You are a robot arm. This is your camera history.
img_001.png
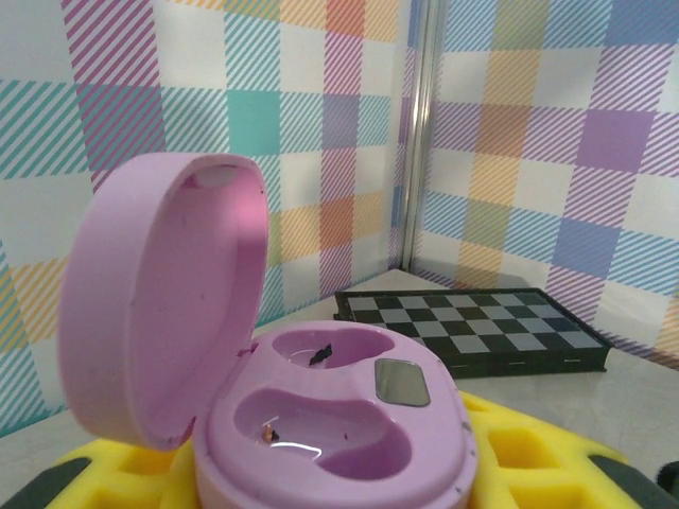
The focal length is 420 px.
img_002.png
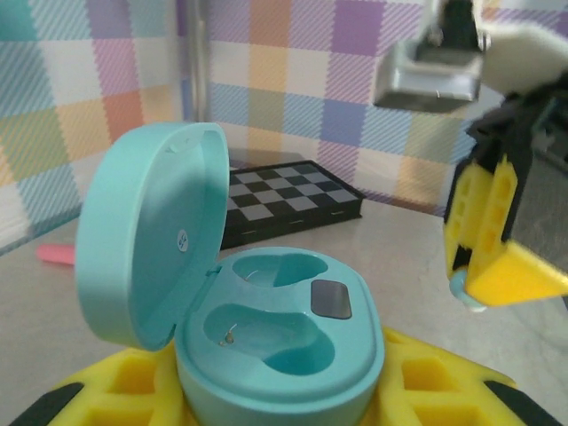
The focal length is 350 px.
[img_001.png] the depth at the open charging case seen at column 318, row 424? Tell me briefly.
About 2.6 inches.
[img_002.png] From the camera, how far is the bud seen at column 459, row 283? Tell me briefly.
Roughly 6.6 inches from the viewpoint.
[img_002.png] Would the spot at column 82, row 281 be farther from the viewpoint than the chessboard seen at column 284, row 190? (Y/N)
N.
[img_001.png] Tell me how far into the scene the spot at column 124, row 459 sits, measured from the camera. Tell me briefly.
Around 2.5 inches.
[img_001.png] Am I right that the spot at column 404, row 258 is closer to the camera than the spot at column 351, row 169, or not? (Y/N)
N.
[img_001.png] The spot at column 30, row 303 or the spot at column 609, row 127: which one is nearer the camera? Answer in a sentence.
The spot at column 30, row 303 is in front.
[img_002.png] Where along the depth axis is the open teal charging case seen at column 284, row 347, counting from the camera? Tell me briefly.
Estimated at 2.6 inches.
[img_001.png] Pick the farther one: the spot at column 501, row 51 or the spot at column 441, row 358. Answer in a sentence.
The spot at column 501, row 51 sits farther back.
